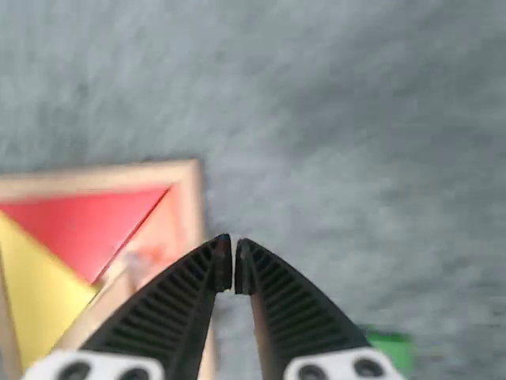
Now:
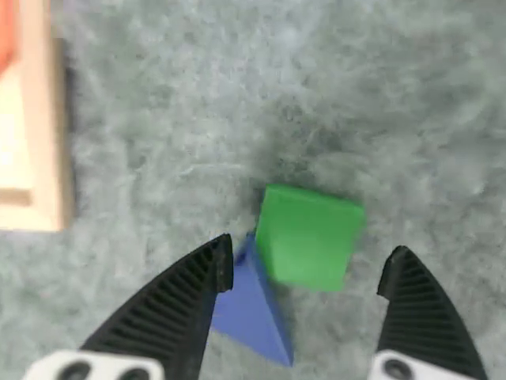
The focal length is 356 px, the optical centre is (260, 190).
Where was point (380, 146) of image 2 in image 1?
[427, 296]
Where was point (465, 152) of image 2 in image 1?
[488, 292]
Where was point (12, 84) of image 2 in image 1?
hidden
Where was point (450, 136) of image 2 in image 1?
[474, 284]
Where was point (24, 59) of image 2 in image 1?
hidden
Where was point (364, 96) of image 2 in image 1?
[408, 267]
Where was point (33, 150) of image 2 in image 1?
hidden
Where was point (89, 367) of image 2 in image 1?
on the gripper
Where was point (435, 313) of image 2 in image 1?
on the gripper
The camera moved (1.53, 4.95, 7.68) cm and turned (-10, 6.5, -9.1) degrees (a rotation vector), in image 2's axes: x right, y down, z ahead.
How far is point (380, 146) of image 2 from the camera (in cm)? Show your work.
In image 1: (427, 296)
Lens distortion: small
Without the rotation = (427, 296) rotated by (10, -6.5, 9.1) degrees = (362, 248)
Parallax in y = 248 - 146 = 102 px
Pixels from centre = 248 - 190 = 58 px
Depth = (focal length · move down - pixels from centre · move ahead) / parallax = (356 · 4.95 - 58 · 7.68) / 102 = (1762.2 - 445.44) / 102 = 1316.76 / 102 = 12.9 cm
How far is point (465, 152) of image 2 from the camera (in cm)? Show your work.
In image 1: (488, 292)
Lens distortion: small
Without the rotation = (488, 292) rotated by (10, -6.5, 9.1) degrees = (415, 252)
Parallax in y = 252 - 152 = 100 px
Pixels from centre = 252 - 190 = 62 px
Depth = (focal length · move down - pixels from centre · move ahead) / parallax = (356 · 4.95 - 62 · 7.68) / 100 = (1762.2 - 476.16) / 100 = 1286.04 / 100 = 12.9 cm
